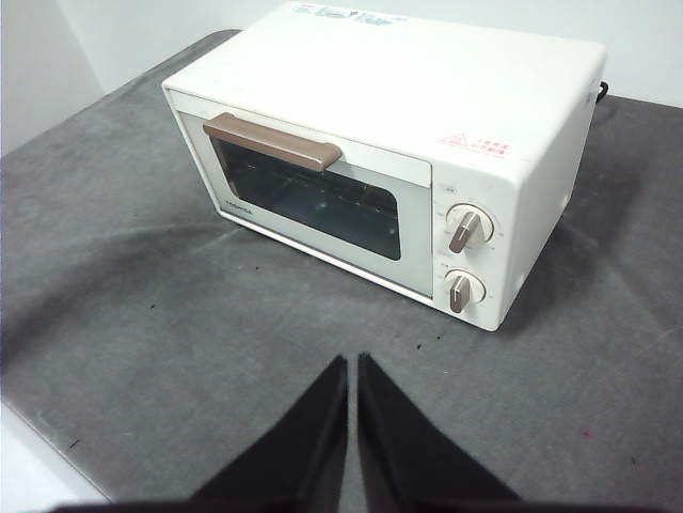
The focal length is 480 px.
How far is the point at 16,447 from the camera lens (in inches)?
17.58

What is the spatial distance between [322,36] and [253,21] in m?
0.579

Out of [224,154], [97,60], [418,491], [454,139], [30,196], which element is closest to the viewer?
[418,491]

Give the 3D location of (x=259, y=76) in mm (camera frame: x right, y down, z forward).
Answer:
(-85, -168, 453)

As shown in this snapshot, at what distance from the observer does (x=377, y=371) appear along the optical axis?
10.8 cm

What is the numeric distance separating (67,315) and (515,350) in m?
0.487

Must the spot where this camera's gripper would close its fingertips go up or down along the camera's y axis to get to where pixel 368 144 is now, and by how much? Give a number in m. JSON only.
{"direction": "up", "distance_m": 0.114}

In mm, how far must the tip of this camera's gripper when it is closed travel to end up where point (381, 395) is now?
27

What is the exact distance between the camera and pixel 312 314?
511 mm

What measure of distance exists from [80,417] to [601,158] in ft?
2.179

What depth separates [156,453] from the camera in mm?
427

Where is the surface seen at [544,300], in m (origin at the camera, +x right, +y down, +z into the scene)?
(0.197, 0.046, 0.488)

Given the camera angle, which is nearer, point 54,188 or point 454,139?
point 454,139

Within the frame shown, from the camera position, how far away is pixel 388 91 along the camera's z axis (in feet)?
1.332

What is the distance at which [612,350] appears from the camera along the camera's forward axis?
0.443m

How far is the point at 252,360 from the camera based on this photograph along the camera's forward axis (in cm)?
48.1

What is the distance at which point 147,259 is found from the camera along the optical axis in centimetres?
59.8

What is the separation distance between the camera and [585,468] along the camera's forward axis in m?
0.378

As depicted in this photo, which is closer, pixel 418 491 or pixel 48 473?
pixel 418 491

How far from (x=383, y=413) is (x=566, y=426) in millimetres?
373

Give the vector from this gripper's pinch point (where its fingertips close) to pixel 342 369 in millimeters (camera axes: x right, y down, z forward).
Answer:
(-3, -3, -9)

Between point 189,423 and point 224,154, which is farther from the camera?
point 224,154

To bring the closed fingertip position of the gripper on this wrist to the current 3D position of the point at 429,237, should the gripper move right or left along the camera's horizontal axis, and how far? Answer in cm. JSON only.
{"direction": "right", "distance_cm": 6.6}

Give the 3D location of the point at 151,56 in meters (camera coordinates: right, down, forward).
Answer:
(-0.518, -0.518, 1.259)

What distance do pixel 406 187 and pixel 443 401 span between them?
0.637 ft

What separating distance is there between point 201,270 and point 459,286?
0.320m

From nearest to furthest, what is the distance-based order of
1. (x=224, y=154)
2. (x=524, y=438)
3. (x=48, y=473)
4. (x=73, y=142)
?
(x=524, y=438), (x=48, y=473), (x=224, y=154), (x=73, y=142)
